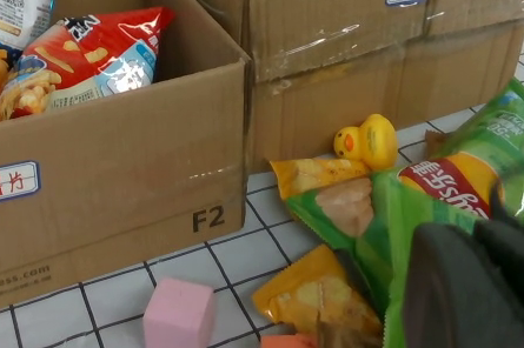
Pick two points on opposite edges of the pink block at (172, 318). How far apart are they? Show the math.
True size ≈ 4.5 cm
Edges: (145, 312), (212, 329)
Size in the image = √((212 - 145)² + (329 - 312)²) = 69 px
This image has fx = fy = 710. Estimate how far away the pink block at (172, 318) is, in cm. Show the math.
Depth = focal length · true size / size in the image = 710 · 4.5 / 69 = 46.3 cm
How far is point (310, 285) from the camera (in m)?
0.463
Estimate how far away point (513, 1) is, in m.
0.580
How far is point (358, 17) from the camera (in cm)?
52.9
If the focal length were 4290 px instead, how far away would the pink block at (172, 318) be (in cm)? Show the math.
Depth = focal length · true size / size in the image = 4290 · 4.5 / 69 = 279.8 cm
